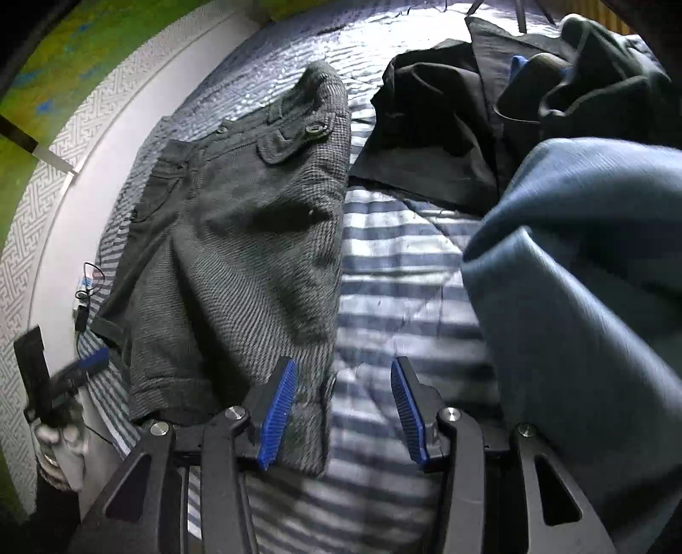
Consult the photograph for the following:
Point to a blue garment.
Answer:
(588, 298)

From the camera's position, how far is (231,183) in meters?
0.24

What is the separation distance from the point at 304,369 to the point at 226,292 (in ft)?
0.25

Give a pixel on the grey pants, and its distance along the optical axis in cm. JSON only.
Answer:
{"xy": [238, 238], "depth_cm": 19.4}

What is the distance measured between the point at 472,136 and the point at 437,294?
0.390 ft

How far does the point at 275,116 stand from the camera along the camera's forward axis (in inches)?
9.81

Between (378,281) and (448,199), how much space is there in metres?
0.07

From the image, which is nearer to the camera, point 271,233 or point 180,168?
point 271,233

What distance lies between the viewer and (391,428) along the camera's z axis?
13.2 centimetres

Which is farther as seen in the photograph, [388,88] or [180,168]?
[180,168]

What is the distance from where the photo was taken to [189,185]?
0.945ft

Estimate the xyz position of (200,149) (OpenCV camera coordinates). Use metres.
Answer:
(-0.208, -0.212, 0.302)

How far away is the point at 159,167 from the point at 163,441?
0.47 meters

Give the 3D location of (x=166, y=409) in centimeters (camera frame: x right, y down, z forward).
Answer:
(-14.0, 9.1, 15.9)

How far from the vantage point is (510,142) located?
0.412 ft

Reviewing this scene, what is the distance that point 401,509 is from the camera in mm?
113

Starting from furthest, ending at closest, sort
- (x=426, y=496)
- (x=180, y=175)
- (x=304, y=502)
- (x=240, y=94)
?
(x=240, y=94), (x=180, y=175), (x=304, y=502), (x=426, y=496)

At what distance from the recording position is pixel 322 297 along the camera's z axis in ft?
0.46

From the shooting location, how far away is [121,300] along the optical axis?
0.918 feet

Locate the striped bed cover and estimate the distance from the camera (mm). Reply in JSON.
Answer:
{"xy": [397, 272], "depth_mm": 156}
